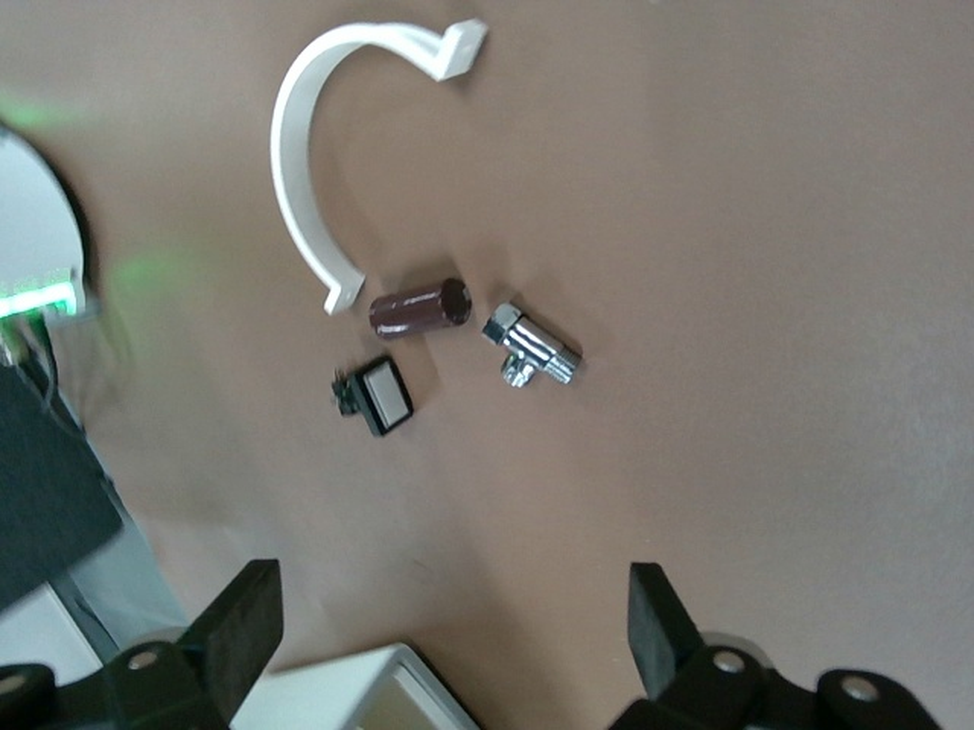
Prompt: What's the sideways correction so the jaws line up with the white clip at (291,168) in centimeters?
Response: left by 11.7 cm

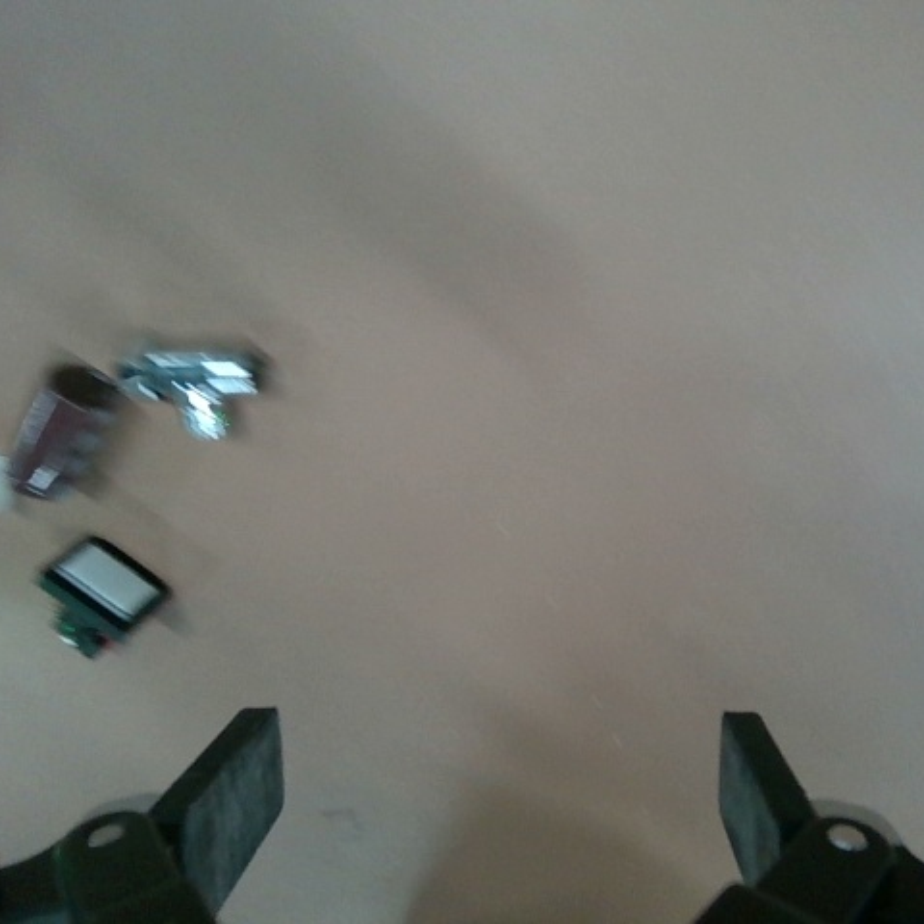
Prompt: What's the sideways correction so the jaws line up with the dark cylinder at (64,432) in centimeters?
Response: left by 20.4 cm

